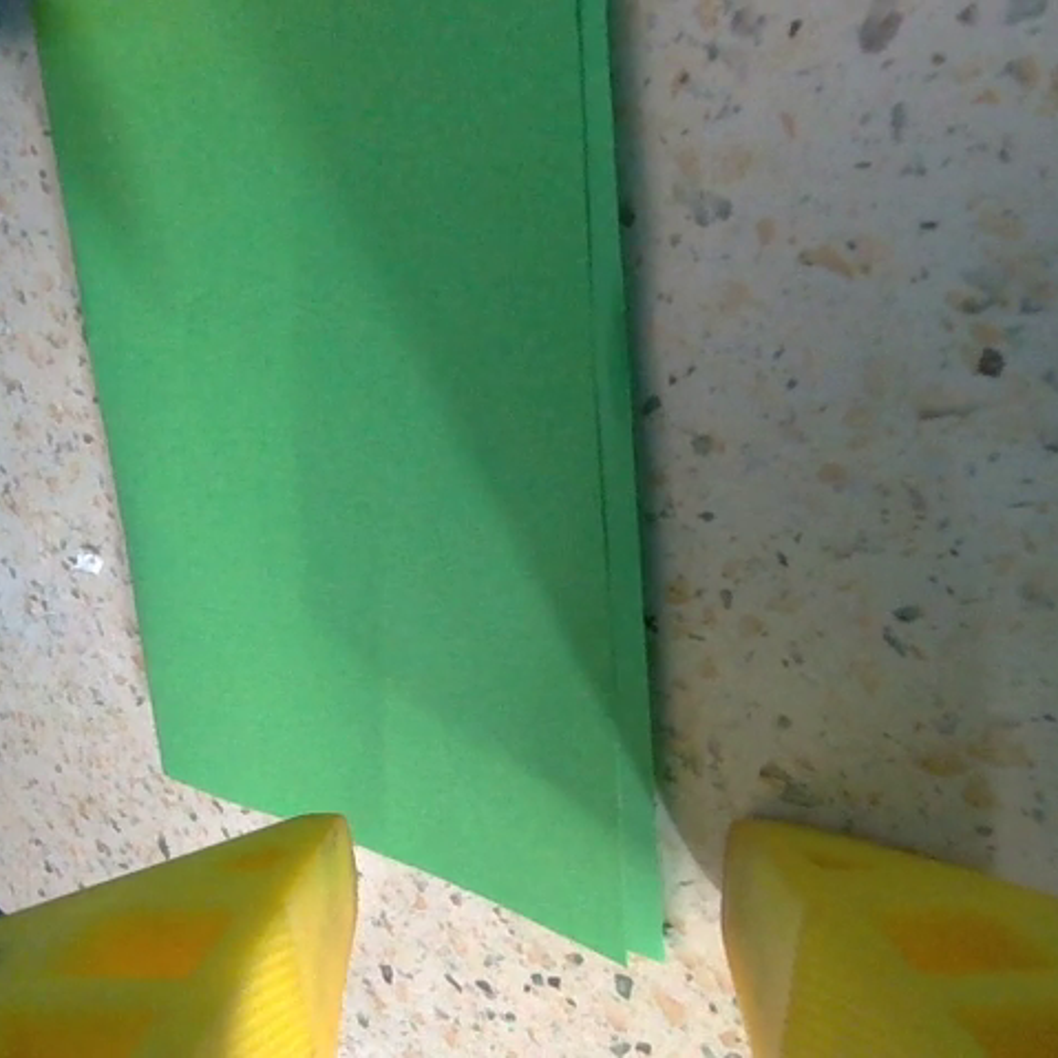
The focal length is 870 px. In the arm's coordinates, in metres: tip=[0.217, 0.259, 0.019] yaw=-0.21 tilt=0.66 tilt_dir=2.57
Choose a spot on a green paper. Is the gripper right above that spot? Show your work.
Green paper: pixel (343, 206)
Spot straight below the gripper: (594, 812)
Error right in the image ≈ -0.034 m
Error up in the image ≈ 0.069 m
Image right, in the arm's axes = (cos(yaw), sin(yaw)) = (cos(-0.21), sin(-0.21)) = (0.978, -0.208)
Image up, in the arm's axes = (-sin(yaw), cos(yaw)) = (0.208, 0.978)
Move = error right × image right + error up × image up = -0.034 × (0.978, -0.208) + 0.069 × (0.208, 0.978) = (-0.019, 0.075) m
Goal = tip + move = (0.217, 0.259) + (-0.019, 0.075) = (0.198, 0.334) m
Length of the move = √((-0.019)² + 0.075²) = 0.077 m
Lined up (within 0.02 m)? 0.077 ≥ 0.02, so no
